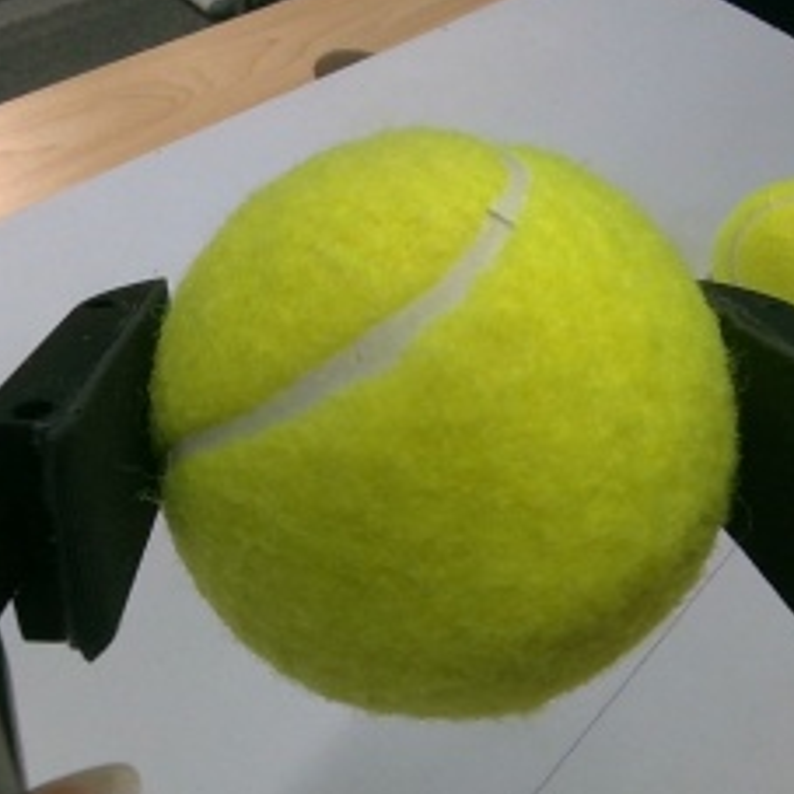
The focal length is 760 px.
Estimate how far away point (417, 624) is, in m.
0.078
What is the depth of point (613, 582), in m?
0.077
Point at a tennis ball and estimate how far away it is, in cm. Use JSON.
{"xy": [442, 390], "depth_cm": 7.2}
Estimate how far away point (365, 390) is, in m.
0.074
